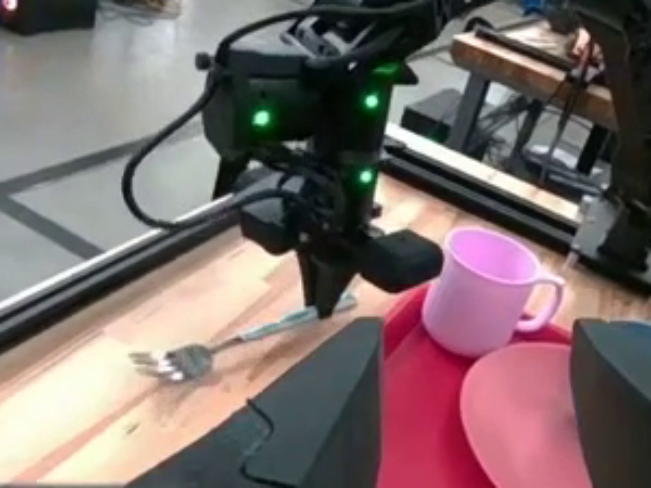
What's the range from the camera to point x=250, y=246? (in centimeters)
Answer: 69.8 cm.
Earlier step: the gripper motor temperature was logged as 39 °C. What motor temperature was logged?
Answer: 39 °C
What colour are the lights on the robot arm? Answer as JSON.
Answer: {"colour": "green"}
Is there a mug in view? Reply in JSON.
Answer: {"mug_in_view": true}
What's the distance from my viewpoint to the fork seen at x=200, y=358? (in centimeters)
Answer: 54.6 cm.
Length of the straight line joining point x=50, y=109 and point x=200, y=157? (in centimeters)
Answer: 59.2 cm.
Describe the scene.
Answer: A black robot arm with green lights reaches down to a fork on a light wooden tabletop. Beside it are a pink mug, a pink plate and a red tray, with the dark jaws of the camera's own gripper in the foreground. Behind the table are a grey floor and another wooden workbench.
